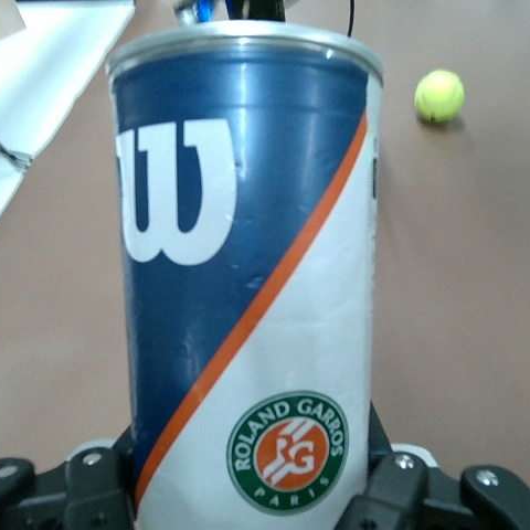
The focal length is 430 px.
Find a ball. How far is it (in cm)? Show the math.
Location: (441, 88)
Endpoints: (439, 70), (439, 122)
Size in the image = 122 − 70 = 52 px
Actual size ≈ 7.5 cm
Distance = focal length × actual size / size in the image = 430 × 7.5 / 52 = 62.0 cm
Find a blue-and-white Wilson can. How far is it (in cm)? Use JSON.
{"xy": [246, 120], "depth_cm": 8.4}
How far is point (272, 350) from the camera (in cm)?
9.1
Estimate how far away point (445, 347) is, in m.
0.398
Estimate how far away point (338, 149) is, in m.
0.091
